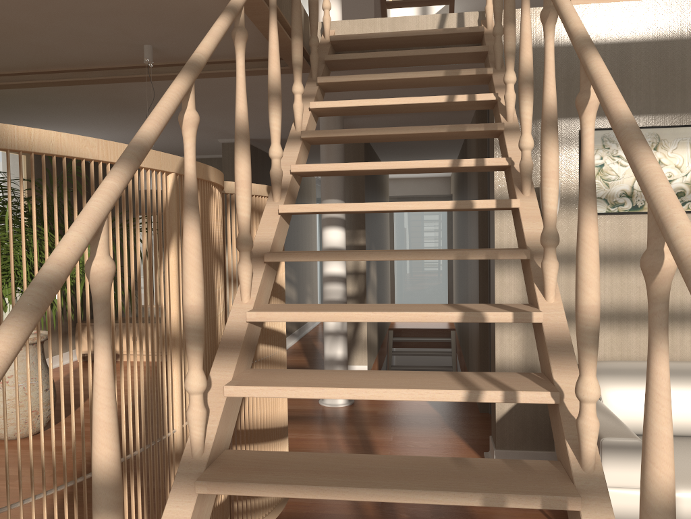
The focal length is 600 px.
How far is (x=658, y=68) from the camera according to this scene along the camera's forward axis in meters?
3.36

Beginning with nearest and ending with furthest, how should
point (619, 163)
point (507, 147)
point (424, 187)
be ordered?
point (507, 147) < point (619, 163) < point (424, 187)

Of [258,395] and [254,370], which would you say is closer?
[258,395]

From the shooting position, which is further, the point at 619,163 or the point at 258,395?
the point at 619,163

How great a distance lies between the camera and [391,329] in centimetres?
909

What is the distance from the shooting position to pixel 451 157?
7.70m

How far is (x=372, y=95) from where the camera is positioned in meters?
4.25

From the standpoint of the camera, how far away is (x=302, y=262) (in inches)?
342

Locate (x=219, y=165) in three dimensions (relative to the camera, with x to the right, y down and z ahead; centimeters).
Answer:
(-151, -113, 718)

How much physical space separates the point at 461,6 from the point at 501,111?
7953 millimetres

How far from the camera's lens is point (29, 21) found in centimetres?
293

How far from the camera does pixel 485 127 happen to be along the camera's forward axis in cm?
249

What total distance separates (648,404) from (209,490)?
957mm

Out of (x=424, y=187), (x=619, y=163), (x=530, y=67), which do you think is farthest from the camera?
(x=424, y=187)

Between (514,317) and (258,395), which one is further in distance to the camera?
(514,317)

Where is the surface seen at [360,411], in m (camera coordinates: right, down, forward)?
(0.12, 1.22, 4.81)

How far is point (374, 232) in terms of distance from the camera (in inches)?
269

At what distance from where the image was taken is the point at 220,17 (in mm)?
1697

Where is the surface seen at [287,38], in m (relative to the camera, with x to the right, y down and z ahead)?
(-0.29, -1.11, 3.00)

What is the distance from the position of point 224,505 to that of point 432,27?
280cm

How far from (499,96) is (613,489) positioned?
69.0 inches

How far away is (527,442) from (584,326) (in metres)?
2.47

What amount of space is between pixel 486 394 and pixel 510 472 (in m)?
0.19
